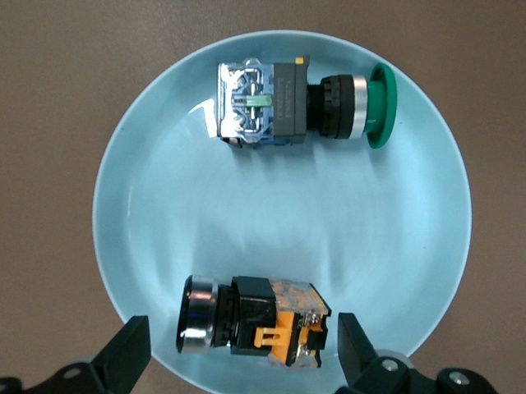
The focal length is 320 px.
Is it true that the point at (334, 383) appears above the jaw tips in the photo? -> No.
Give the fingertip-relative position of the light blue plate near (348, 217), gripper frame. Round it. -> Right: 0.05 metres, up: 0.05 metres, forward: 0.01 metres.
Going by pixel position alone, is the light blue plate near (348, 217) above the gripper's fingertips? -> Yes.
